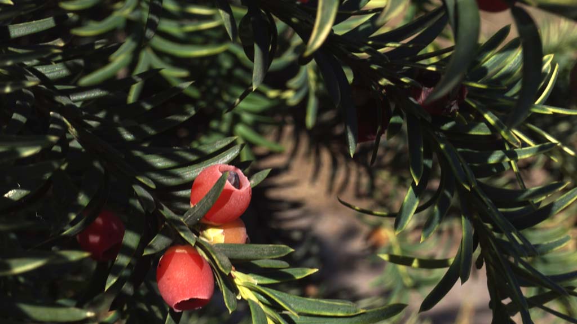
- Looking at the picture, what's the actual width of the red fruit on branch near <184, 278> in mm? Digits only.
= 10
- need width of the dark red berry near <441, 102>
I need it in mm. Digits only.
= 10
